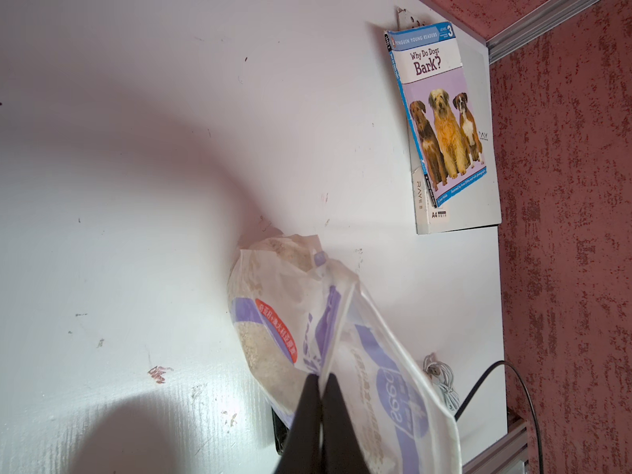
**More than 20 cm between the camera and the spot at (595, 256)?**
yes

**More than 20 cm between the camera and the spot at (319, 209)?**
yes

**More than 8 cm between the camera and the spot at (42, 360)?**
yes

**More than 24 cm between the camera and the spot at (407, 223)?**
yes

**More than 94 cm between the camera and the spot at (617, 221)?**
no

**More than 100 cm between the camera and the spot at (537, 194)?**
no

